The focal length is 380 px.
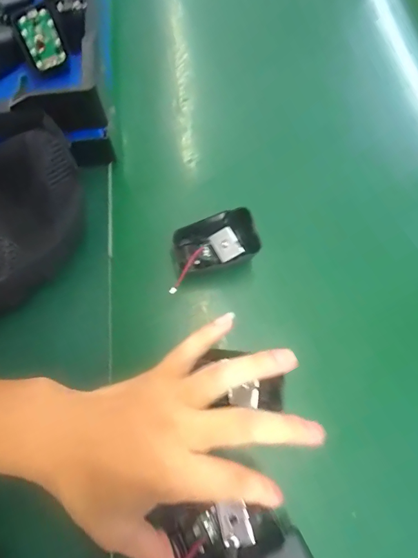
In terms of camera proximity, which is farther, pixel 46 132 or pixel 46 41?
pixel 46 41

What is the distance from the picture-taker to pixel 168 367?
254 mm

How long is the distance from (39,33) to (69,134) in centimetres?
14.5

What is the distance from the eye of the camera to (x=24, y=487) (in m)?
0.27

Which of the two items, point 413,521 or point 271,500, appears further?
point 413,521

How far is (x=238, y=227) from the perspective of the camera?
1.034ft

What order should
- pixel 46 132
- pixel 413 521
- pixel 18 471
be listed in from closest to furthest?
pixel 18 471
pixel 46 132
pixel 413 521

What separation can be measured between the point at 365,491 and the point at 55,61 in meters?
0.98

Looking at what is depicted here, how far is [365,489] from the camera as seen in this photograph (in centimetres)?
86.6

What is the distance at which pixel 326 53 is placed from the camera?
0.77 metres

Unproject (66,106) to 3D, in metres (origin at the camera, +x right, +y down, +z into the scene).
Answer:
(-0.110, -0.134, 0.275)

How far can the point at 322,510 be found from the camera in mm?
895

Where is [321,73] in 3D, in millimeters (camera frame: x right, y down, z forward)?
(238, -443, 801)

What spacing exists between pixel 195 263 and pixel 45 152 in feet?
0.49

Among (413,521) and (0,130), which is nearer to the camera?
(0,130)

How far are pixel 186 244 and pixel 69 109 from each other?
0.473 feet

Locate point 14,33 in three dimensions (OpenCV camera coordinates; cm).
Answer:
(-20.3, -25.6, 36.2)

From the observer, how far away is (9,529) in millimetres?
264

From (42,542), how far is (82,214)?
242 millimetres

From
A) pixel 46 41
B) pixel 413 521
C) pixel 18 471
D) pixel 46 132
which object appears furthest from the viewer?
pixel 413 521

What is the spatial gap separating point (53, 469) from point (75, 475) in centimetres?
1.3

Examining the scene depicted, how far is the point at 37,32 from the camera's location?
353 mm

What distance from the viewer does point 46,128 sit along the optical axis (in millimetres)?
267
